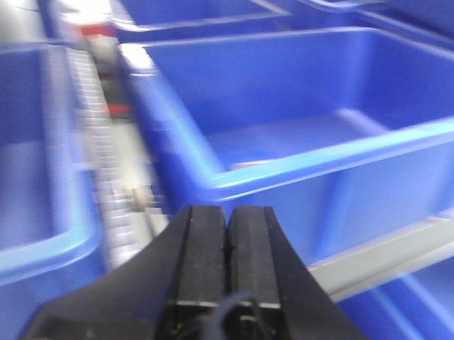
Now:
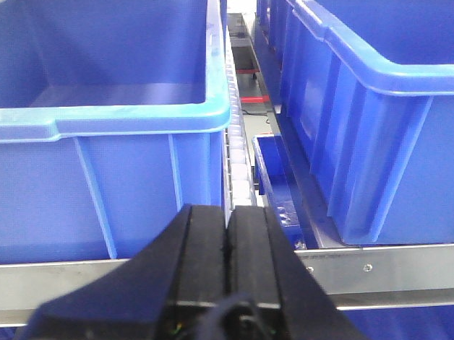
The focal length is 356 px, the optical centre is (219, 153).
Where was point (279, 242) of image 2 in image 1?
on the gripper
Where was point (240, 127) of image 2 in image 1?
[113, 185]
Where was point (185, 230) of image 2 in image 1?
on the gripper
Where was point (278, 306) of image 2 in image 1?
on the gripper
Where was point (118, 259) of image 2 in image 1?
out of view
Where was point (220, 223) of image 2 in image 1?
on the gripper
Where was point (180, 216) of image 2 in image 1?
on the gripper
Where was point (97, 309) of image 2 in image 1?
on the gripper
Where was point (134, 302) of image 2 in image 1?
on the gripper
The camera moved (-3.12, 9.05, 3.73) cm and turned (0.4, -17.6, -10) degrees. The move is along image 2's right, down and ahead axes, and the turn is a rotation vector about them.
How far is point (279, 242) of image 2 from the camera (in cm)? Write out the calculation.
Match in image 1: it moves with the camera, so can't triangulate
Depth ≈ 9.5 cm
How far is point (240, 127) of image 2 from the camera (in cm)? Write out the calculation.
Match in image 1: (113, 185)
Lens distortion: small
Corrected for the turn = (113, 185) rotated by (-0.4, 17.6, 10) degrees = (221, 177)
Parallax in y = 177 - 127 = 50 px
Pixels from centre = 177 - 153 = 24 px
Depth = (focal length · move down - pixels from centre · move ahead) / parallax = (356 · 9.05 - 24 · 3.73) / 50 = (3221.8 - 89.52) / 50 = 3132.28 / 50 = 62.6 cm
